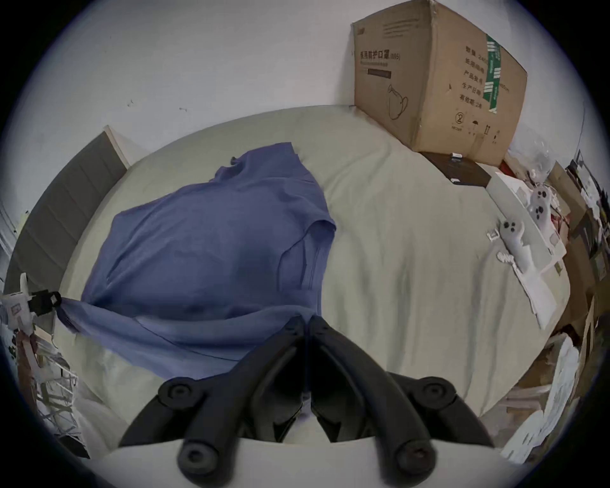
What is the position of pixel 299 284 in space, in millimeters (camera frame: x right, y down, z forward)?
(-7, 50, 219)

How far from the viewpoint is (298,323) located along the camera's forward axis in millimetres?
96

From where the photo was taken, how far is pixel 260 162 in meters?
0.39

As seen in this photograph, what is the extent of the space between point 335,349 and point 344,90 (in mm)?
1088

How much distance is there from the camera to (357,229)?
264 millimetres

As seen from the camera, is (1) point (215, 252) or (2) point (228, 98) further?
(2) point (228, 98)

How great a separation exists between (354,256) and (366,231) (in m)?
0.05

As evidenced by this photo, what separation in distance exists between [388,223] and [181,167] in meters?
0.64

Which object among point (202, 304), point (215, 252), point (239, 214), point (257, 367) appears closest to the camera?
point (257, 367)

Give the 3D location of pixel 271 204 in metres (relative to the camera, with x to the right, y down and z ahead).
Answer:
(-0.060, -0.071, 0.311)

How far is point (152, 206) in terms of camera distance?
1.220 feet

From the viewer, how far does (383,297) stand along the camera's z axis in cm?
20.1

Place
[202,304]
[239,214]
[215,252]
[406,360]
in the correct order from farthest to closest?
[239,214], [215,252], [202,304], [406,360]

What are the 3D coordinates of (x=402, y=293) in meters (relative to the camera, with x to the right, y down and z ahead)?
(0.124, 0.062, 0.202)

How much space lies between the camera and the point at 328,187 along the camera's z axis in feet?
1.07

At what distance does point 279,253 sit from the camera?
25.0 centimetres

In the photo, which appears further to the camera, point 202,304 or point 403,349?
point 202,304

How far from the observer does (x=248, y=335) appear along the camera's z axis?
0.16 metres

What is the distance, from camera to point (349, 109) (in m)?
0.69

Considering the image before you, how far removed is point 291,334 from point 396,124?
26.19 inches

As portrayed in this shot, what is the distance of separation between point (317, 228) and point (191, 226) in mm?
243

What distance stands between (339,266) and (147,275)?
1.104ft

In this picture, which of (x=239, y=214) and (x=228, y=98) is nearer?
(x=239, y=214)
